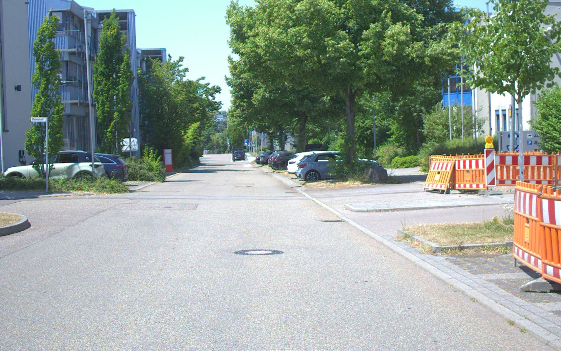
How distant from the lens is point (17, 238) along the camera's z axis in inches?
755

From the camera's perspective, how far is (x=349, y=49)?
3855 cm

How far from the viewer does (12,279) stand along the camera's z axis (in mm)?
13248

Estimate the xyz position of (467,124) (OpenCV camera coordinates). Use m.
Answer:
(9.42, -2.37, 49.98)

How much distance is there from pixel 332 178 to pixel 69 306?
35.2 meters

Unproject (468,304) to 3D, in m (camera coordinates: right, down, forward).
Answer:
(1.99, 1.39, 10.52)

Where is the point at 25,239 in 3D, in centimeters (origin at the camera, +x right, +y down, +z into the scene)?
(-481, 128, 1901)

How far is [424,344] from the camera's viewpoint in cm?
834

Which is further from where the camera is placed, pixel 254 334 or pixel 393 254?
pixel 393 254

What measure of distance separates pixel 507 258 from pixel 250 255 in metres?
4.05

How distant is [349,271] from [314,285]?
62.3 inches

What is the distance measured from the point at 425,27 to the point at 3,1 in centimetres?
1872

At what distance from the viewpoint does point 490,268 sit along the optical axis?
13367 millimetres

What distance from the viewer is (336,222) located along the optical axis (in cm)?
2332

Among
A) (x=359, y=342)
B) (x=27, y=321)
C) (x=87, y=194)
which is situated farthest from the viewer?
(x=87, y=194)

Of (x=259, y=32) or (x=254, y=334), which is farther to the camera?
(x=259, y=32)

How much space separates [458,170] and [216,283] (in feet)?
63.1

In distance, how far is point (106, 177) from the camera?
3988cm

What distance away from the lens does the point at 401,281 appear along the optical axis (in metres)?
12.4

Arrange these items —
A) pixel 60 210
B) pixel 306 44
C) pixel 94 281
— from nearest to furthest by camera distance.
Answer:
1. pixel 94 281
2. pixel 60 210
3. pixel 306 44

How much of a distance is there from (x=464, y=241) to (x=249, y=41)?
28.3 m

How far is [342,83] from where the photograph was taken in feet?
138

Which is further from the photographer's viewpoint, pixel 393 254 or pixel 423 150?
pixel 423 150
